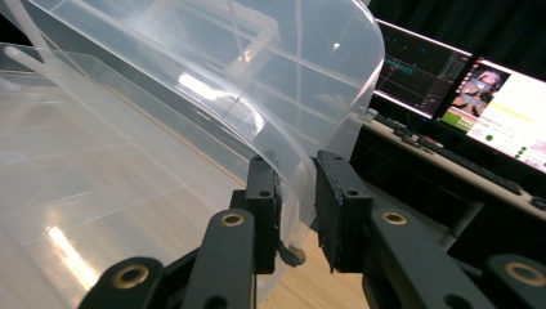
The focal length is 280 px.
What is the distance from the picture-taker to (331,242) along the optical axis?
0.269 ft

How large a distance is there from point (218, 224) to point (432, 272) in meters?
0.046

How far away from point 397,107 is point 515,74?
1.663 feet

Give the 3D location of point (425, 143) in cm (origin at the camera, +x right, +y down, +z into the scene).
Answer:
(71.4, -5.1, 130.0)

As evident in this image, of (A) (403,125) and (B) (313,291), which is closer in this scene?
(B) (313,291)

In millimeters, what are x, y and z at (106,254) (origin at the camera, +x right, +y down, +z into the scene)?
(-116, 69, 193)

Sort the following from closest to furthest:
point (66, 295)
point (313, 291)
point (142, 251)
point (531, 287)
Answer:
1. point (531, 287)
2. point (66, 295)
3. point (142, 251)
4. point (313, 291)

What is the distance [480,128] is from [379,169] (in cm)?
64.3

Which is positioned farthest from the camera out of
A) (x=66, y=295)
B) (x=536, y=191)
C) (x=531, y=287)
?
(x=536, y=191)

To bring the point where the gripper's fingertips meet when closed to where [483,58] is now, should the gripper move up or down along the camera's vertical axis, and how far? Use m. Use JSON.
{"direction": "up", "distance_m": 0.456}

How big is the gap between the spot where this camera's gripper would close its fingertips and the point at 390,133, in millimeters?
1194

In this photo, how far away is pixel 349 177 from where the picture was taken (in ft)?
0.286

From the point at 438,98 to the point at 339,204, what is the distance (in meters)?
1.595

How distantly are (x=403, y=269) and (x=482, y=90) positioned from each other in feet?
5.340

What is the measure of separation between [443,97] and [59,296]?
1624 millimetres

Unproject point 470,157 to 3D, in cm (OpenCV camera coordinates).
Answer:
(101.8, 1.6, 142.7)

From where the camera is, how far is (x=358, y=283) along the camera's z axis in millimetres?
397

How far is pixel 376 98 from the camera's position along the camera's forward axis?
1.565m

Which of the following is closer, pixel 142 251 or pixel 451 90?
pixel 142 251

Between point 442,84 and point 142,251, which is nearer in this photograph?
point 142,251

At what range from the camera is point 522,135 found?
1273mm

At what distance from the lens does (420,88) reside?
1.441m

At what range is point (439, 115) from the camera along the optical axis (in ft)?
4.657

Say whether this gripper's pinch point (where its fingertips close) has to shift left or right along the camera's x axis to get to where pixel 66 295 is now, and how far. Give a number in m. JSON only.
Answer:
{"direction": "left", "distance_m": 0.134}

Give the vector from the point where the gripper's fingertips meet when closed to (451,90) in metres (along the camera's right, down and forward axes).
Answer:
(0.879, -0.323, 1.267)

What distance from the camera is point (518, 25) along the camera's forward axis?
1387 mm

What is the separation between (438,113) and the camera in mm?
1421
